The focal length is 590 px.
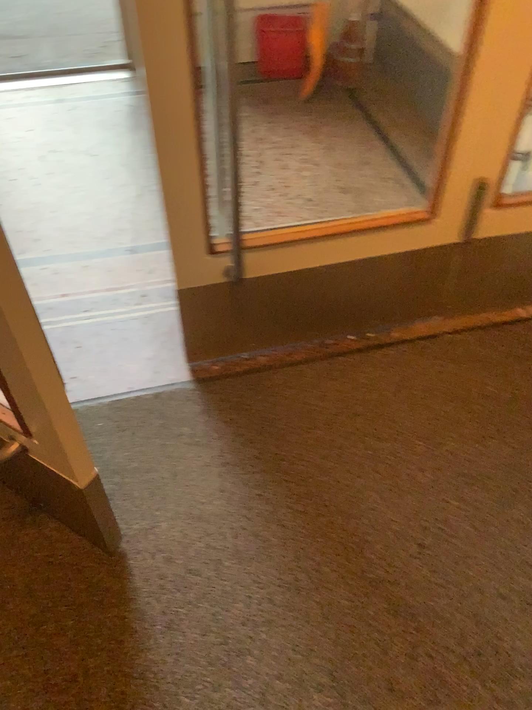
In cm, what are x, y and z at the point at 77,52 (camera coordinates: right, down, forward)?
(-118, -185, 370)

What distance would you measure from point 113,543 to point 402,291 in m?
1.13

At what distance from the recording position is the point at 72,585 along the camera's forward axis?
1344mm

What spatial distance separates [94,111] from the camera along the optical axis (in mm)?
3105

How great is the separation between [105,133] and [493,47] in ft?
6.82

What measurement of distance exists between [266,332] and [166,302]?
40 centimetres

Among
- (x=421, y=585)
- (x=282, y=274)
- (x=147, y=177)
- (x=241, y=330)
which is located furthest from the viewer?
(x=147, y=177)

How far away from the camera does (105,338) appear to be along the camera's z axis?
6.25 feet

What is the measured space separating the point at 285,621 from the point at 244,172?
1.93m

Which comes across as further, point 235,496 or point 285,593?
point 235,496

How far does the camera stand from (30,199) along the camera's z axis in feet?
8.18

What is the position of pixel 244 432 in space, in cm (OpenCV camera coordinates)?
(-6, 24, 165)

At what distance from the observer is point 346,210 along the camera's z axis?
2.44m

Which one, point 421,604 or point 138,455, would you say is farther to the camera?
point 138,455

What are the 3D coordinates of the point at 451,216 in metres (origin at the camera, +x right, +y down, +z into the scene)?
(0.54, -0.38, 1.71)

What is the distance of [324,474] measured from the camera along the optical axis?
1.55 meters

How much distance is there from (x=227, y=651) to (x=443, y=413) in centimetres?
87

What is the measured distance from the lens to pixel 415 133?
2828 mm

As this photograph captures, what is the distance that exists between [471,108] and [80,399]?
1314 mm

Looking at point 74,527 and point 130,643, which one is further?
point 74,527

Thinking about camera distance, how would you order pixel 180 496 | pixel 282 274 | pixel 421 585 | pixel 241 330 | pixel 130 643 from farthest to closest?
1. pixel 241 330
2. pixel 282 274
3. pixel 180 496
4. pixel 421 585
5. pixel 130 643

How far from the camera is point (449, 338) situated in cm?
191

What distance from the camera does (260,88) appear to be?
10.8 ft
